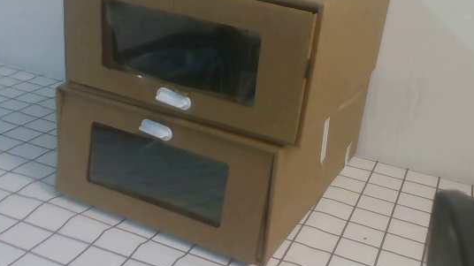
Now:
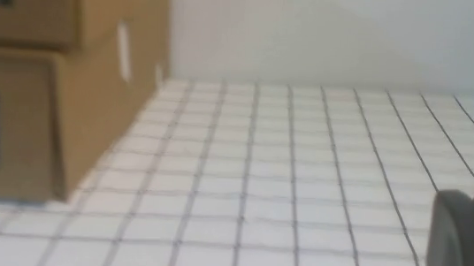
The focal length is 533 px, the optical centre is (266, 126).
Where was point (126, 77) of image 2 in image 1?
[322, 160]
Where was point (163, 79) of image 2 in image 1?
[350, 156]
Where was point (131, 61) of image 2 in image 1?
[330, 147]
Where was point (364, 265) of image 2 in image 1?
out of view
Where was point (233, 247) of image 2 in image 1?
out of view
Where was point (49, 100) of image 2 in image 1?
[268, 186]
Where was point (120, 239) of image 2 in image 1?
out of view
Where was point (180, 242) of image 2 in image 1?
out of view
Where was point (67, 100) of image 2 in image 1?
[280, 187]
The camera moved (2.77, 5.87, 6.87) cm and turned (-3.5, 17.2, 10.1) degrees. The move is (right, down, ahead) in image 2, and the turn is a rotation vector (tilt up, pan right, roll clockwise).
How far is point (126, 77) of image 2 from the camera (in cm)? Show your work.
Match in image 1: (322, 160)
Lens distortion: small
Corrected for the turn = (322, 160) rotated by (3.5, -17.2, -10.1) degrees = (164, 131)
Parallax in y = 131 - 77 = 54 px
Pixels from centre = 131 - 126 = 5 px
Depth = (focal length × move down - pixels from centre × move ahead) / parallax = (533 × 5.87 - 5 × 6.87) / 54 = (3128.71 - 34.35) / 54 = 3094.36 / 54 = 57.3 cm
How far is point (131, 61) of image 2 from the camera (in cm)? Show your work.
Match in image 1: (330, 147)
Lens distortion: small
Corrected for the turn = (330, 147) rotated by (3.5, -17.2, -10.1) degrees = (169, 117)
Parallax in y = 117 - 61 = 56 px
Pixels from centre = 117 - 126 = -9 px
Depth = (focal length × move down - pixels from centre × move ahead) / parallax = (533 × 5.87 - (-9) × 6.87) / 56 = (3128.71 - (-61.83)) / 56 = 3190.54 / 56 = 57.0 cm
